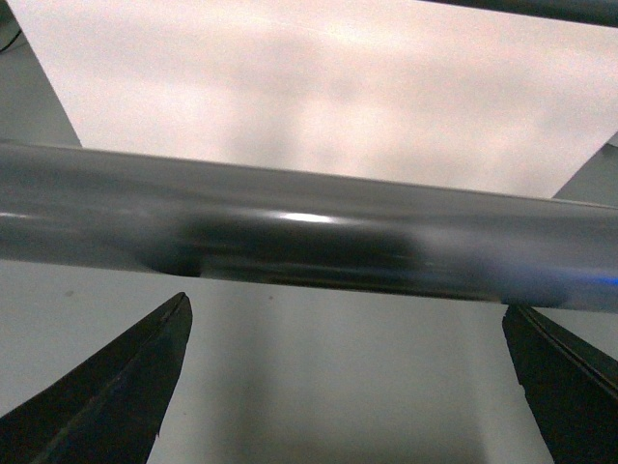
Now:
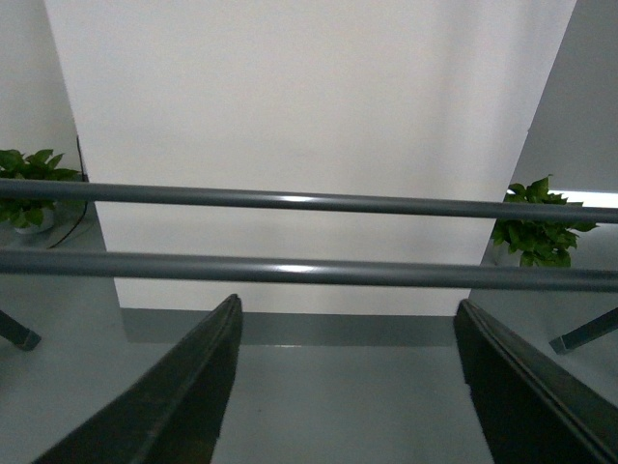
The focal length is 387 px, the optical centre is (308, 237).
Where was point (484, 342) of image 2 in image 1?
on the gripper
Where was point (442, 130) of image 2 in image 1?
out of view
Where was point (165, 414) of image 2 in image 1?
on the gripper
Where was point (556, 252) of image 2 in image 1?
out of view
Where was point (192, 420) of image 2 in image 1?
on the gripper
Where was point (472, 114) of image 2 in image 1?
out of view
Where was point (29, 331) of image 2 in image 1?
out of view
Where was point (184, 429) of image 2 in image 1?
on the gripper
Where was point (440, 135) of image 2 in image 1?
out of view
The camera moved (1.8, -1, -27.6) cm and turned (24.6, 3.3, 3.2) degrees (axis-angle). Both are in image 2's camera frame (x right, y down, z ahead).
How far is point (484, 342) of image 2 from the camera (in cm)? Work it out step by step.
In image 1: it moves with the camera, so can't triangulate
Estimated depth ≈ 8.4 cm
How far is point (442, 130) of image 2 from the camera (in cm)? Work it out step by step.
In image 1: out of view, so can't triangulate
Estimated depth ≈ 70.1 cm
